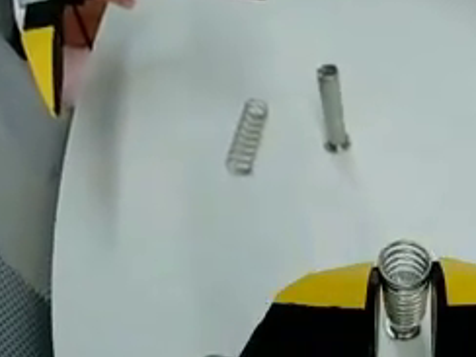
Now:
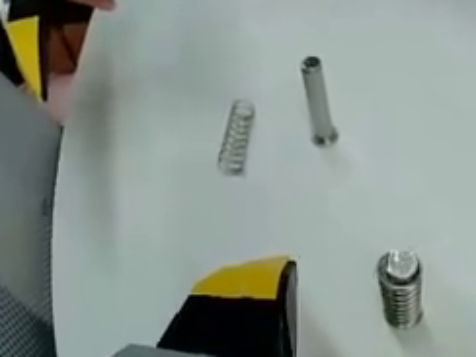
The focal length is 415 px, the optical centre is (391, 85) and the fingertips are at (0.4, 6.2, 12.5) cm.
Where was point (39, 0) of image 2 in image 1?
[56, 6]
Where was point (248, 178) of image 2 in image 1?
[256, 179]
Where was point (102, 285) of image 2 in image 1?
[104, 271]
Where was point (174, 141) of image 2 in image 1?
[183, 134]
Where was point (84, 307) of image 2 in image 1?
[85, 290]
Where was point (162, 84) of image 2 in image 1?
[176, 74]
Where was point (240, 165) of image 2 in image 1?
[249, 165]
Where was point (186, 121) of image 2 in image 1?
[196, 115]
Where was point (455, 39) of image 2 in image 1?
out of view
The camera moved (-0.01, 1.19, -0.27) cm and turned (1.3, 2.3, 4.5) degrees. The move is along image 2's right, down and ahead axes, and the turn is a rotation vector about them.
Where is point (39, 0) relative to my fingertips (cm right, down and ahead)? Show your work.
Match in image 1: (56, 6)
Lens distortion: too large to triangulate
Estimated depth ≈ 17.6 cm
Right of the camera ≈ -20.9 cm
Down from the camera ≈ -5.0 cm
Offset = (right, down, depth) - fingertips = (-20.9, -5.0, 17.6) - (0.4, 6.2, 12.5) = (-21.3, -11.2, 5.1) cm
Between the fingers? no
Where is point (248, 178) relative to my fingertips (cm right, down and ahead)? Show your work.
Match in image 1: (256, 179)
Lens distortion: noticeable, but triangulation still works here
Corrected for the turn = (256, 179) rotated by (-1.3, -2.3, -4.5) degrees = (245, 202)
Shift in y = 202 - 178 = 24 px
Pixels from centre = 202 - 85 = 117 px
Depth = (focal length × move down - pixels from centre × move ahead) / shift = (415 × 1.19 - 117 × (-0.27)) / 24 = (493.85 - (-31.59)) / 24 = 525.44 / 24 = 21.9 cm
Right of the camera ≈ -8.0 cm
Down from the camera ≈ 5.2 cm
Offset = (right, down, depth) - fingertips = (-8.0, 5.2, 21.9) - (0.4, 6.2, 12.5) = (-8.4, -1.0, 9.4) cm
Between the fingers? no
